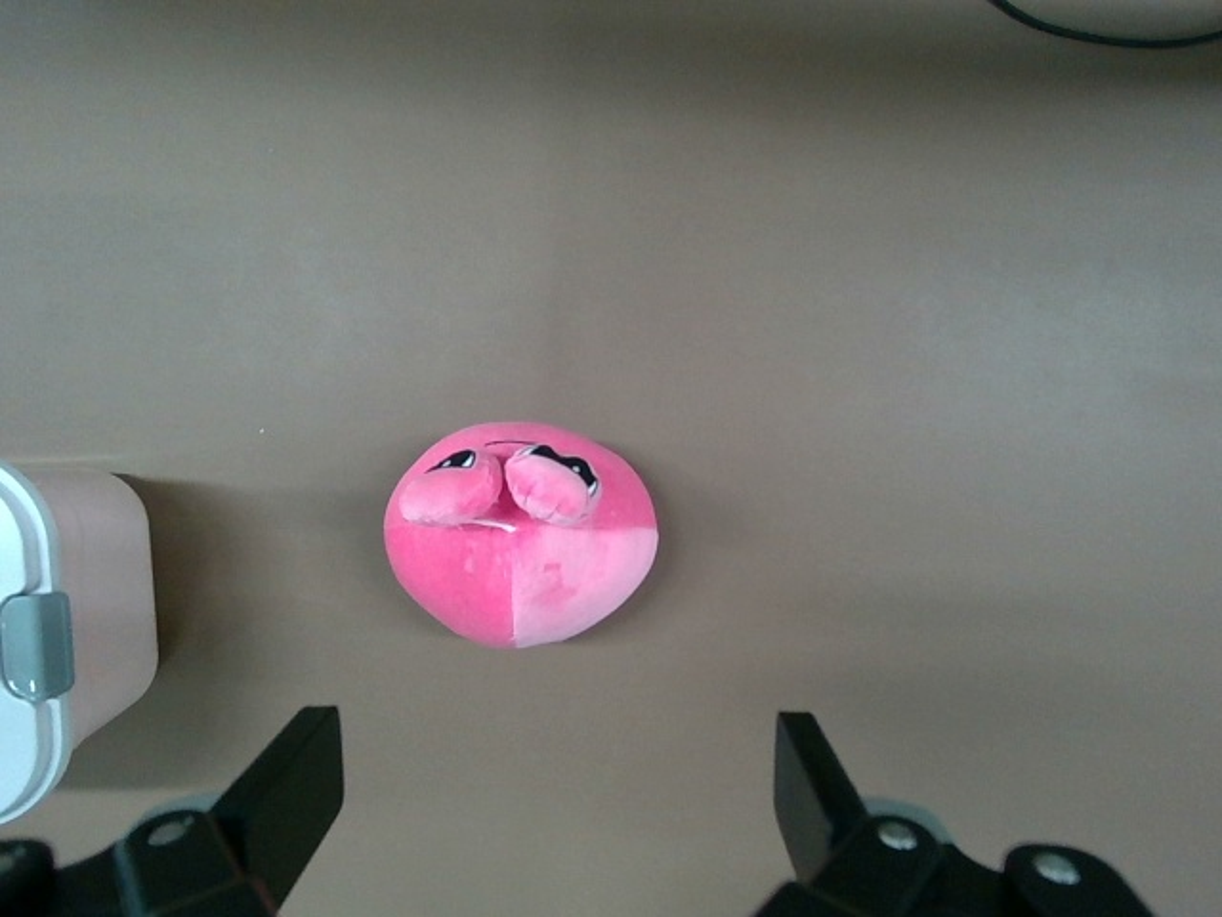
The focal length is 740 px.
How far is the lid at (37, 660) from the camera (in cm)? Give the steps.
Real span ≈ 19.0 cm
Edges: (37, 491), (37, 803)
Span in the image = 803 - 491 = 312 px
Depth = focal length * real span / span in the image = 740 * 19.0 / 312 = 45.1 cm
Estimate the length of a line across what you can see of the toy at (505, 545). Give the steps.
Real span ≈ 15.9 cm
Edges: (435, 616), (604, 447)
Span in the image = sqrt((604 - 435)^2 + (616 - 447)^2) = 239 px
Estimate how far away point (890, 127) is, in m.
0.56
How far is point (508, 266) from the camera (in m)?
0.58
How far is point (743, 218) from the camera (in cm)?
57.1
